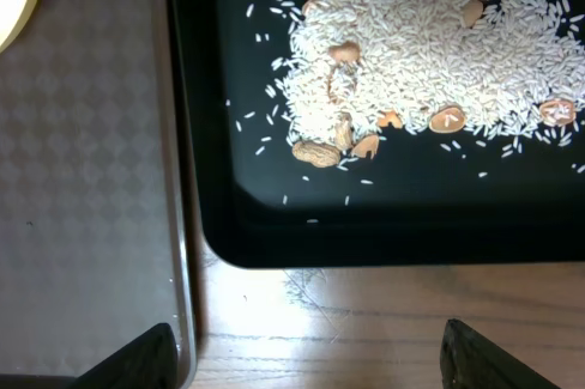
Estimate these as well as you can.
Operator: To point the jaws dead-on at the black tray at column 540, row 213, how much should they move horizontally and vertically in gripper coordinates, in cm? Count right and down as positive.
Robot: 14.4, 2.6
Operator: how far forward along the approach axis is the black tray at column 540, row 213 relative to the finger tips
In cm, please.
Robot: 14.2
